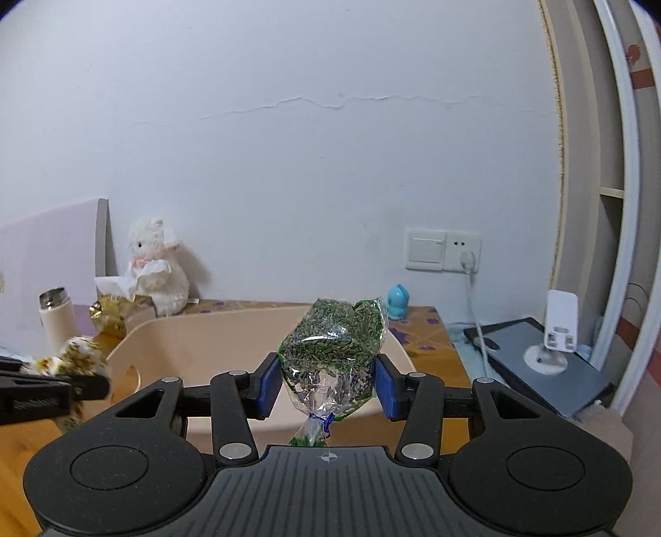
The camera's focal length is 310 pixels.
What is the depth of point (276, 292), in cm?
71.2
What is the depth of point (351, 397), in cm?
12.6
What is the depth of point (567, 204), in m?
0.55
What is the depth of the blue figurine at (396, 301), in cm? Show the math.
Real size ≈ 7.5 cm
Edge pixels: (393, 320), (400, 284)
Apparent size = sqrt((400 - 393)^2 + (320 - 284)^2) = 37 px
Depth = focal length * real size / apparent size = 310 * 7.5 / 37 = 62.8 cm
